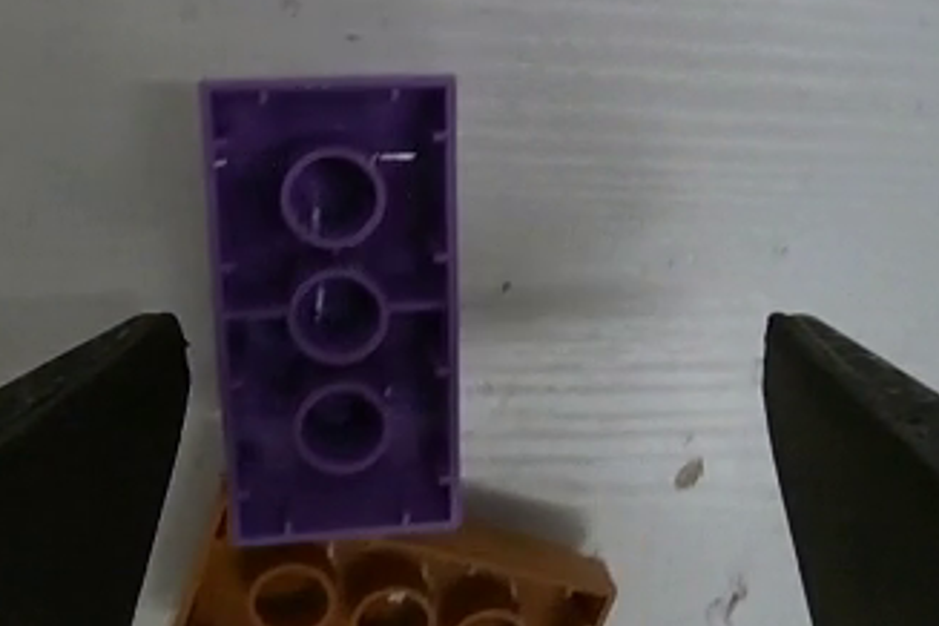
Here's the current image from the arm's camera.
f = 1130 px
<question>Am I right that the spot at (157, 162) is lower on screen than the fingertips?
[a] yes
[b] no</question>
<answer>b</answer>
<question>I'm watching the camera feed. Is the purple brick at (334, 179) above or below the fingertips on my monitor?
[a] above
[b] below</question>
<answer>a</answer>
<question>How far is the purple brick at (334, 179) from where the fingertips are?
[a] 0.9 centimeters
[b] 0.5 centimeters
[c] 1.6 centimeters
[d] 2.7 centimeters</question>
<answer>d</answer>
